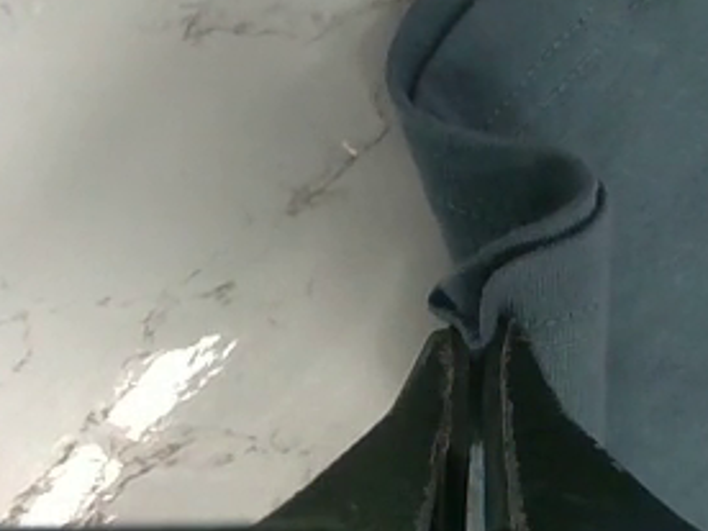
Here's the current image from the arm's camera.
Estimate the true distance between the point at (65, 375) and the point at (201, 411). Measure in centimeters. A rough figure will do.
around 2 centimeters
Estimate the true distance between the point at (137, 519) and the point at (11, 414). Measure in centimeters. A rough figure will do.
around 3 centimeters
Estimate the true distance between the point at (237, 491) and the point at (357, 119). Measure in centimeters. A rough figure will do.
around 7 centimeters
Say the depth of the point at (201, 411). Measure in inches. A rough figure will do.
around 7 inches
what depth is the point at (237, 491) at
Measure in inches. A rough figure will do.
around 7 inches
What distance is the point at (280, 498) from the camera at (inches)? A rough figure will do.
around 7 inches
